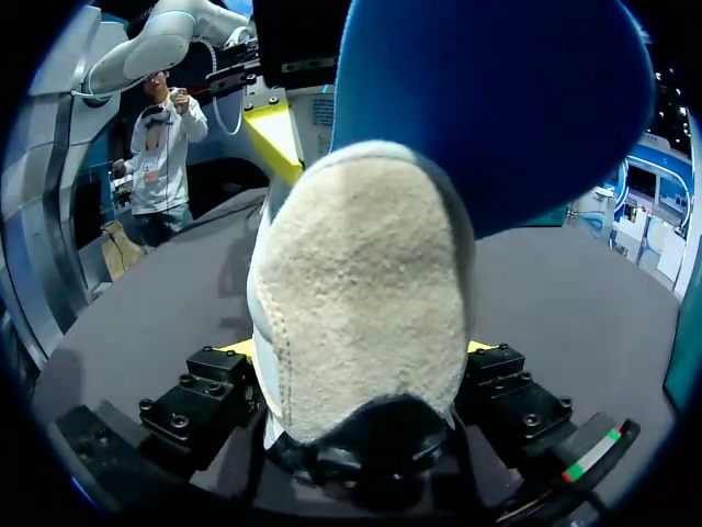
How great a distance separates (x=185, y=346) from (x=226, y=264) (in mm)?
146

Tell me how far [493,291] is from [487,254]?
0.10m

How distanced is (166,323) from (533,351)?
1.024ft

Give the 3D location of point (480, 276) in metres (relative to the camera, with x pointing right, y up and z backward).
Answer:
(0.140, -0.026, -0.234)

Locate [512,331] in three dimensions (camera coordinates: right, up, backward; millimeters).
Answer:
(127, -63, -150)

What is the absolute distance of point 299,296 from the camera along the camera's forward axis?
0.04 meters

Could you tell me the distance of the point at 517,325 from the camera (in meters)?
0.15

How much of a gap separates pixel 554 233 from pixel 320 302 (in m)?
0.54

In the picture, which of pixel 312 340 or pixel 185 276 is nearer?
pixel 312 340

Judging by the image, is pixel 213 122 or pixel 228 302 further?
pixel 213 122

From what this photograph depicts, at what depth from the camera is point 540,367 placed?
0.11 metres

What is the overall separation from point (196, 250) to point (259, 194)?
0.47m

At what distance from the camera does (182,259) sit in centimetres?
27.7

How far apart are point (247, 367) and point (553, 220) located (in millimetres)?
620

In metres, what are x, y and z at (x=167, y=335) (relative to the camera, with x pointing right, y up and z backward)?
(-0.164, -0.071, -0.142)

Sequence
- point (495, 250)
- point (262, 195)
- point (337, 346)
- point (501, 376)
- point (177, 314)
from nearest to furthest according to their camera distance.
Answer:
point (337, 346)
point (501, 376)
point (177, 314)
point (495, 250)
point (262, 195)

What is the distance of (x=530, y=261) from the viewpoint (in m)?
0.26

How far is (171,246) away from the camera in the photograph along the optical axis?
325mm

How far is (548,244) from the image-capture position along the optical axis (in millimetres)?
310

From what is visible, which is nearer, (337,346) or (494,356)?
(337,346)

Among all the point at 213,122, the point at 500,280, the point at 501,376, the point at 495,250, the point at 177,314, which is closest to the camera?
the point at 501,376

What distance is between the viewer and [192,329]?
0.15 metres

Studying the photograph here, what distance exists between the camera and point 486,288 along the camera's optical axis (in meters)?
0.21
